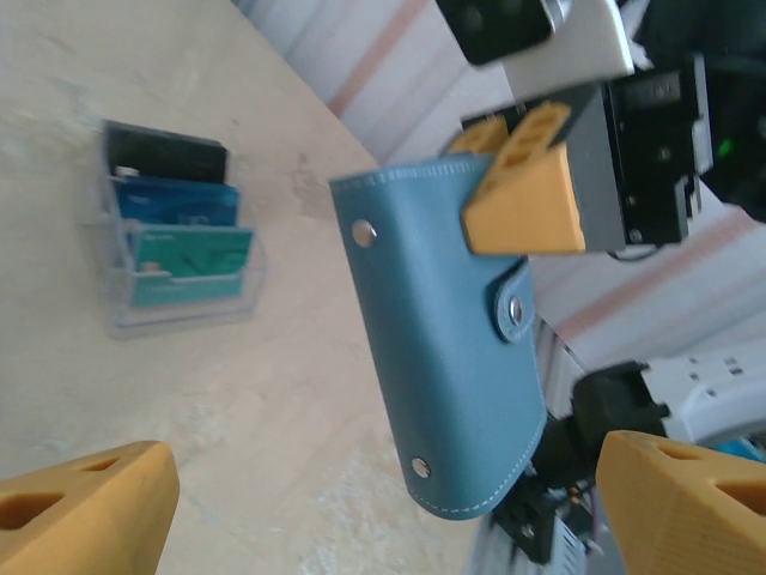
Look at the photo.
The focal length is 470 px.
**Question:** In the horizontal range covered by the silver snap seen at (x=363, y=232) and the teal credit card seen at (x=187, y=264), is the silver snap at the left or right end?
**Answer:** right

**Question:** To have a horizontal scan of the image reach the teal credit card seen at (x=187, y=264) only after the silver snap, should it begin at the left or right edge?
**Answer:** right

